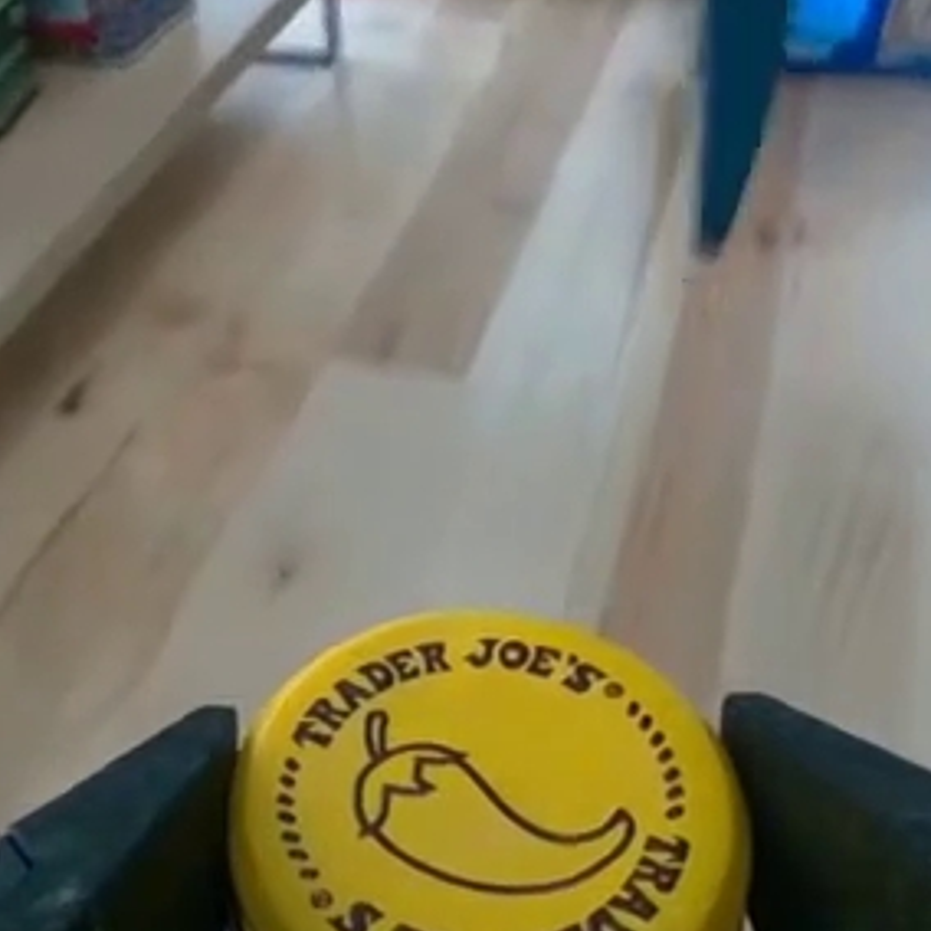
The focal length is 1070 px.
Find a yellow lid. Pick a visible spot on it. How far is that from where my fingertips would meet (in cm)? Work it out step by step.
Where the fingertips would meet: pixel (472, 751), depth ≈ 11.0 cm
Yellow lid: pixel (490, 824), depth ≈ 8.7 cm
Ahead = object depth - fingertip depth = 8.7 - 11.0 = -2.3 cm
Right of the fingertips ≈ -0.1 cm
Down from the fingertips ≈ 0.2 cm
Total distance = √(ahead² + right² + down²) = √((-2.3)² + (-0.1)² + 0.2²) = 2.3 cm
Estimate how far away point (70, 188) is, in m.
0.334
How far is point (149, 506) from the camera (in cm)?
30.0
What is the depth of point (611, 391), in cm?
32.2
